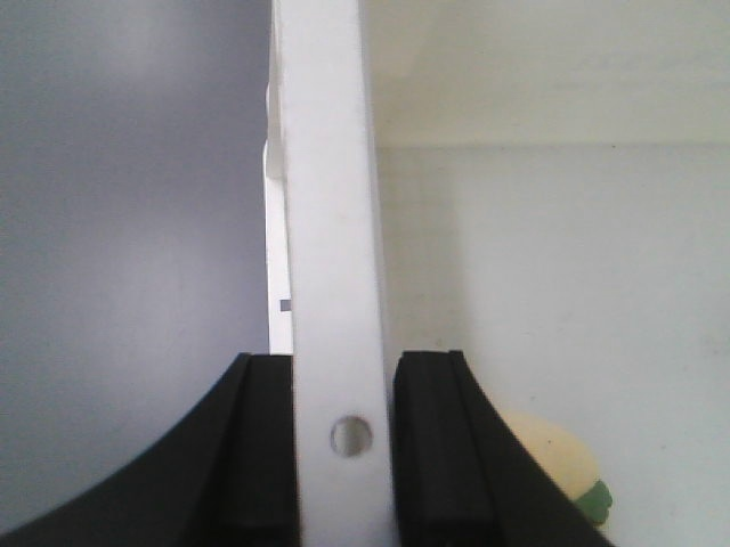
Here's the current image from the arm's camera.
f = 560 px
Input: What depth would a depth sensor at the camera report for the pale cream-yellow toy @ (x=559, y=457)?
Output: Approx. 34.1 cm.
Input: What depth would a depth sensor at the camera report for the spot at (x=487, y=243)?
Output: Approx. 48.3 cm.
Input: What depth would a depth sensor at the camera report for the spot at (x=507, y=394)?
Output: Approx. 39.0 cm.
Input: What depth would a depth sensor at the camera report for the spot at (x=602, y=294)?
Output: Approx. 46.9 cm.
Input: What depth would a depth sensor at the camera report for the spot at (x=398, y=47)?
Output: Approx. 25.0 cm.
